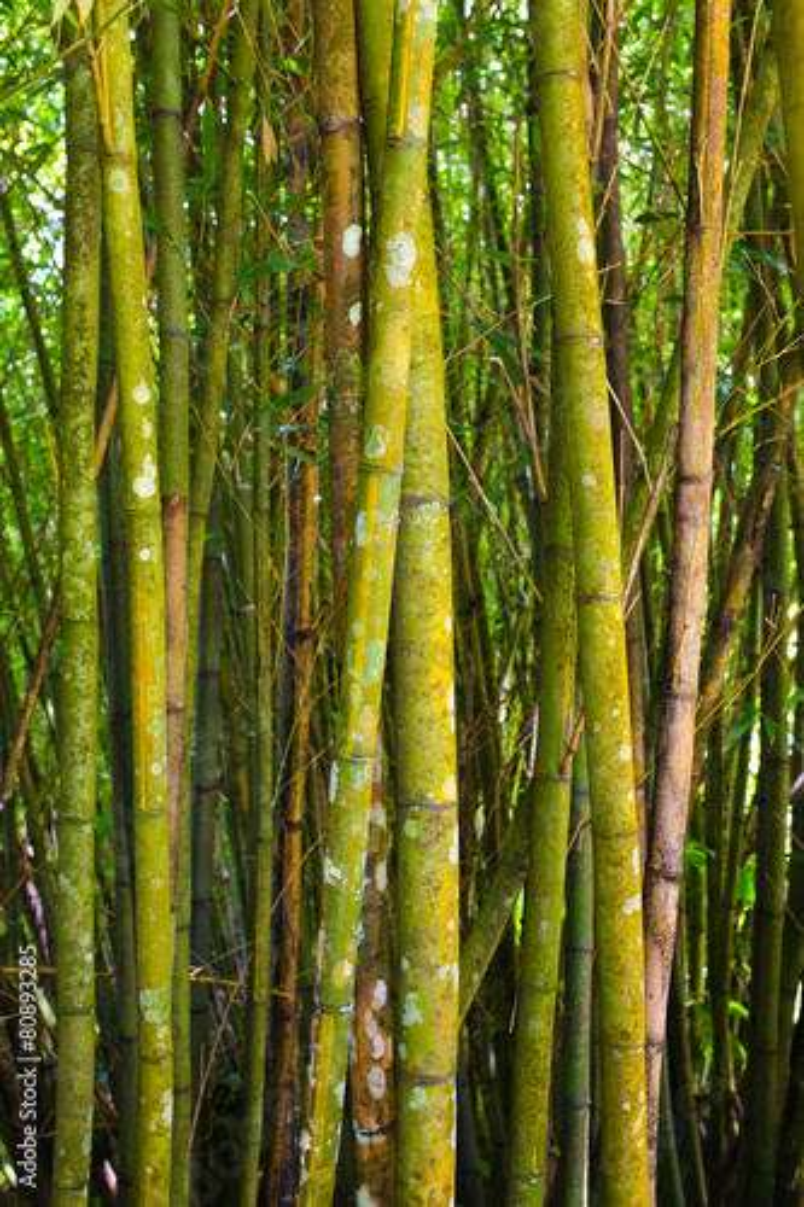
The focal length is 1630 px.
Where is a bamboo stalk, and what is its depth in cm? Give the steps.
Location: (83, 650)
Opposite edges: (73, 1200), (83, 51)
Apparent span = √((83 − 73)² + (1200 − 51)²) = 1149 px
Actual span ≈ 210.0 cm
Distance = focal length × actual span ÷ apparent span = 1630 × 210.0 ÷ 1149 = 297.9 cm
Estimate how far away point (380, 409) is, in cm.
243.1
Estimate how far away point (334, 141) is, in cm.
261.6
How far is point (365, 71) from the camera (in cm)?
261.7
